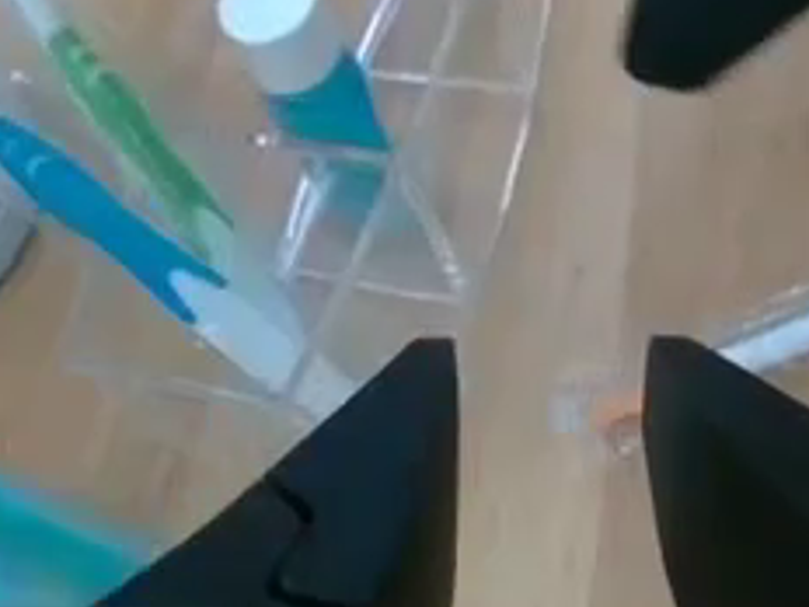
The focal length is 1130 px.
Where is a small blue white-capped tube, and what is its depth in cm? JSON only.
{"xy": [277, 22], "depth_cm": 23.8}
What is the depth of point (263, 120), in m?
0.35
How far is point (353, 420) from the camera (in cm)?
8.5
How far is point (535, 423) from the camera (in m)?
0.28
